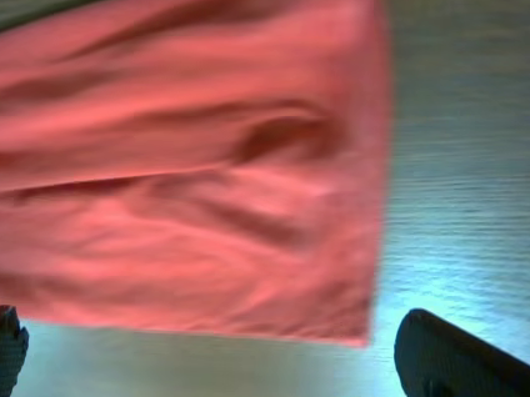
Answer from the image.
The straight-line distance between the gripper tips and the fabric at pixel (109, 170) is 15.2 cm.
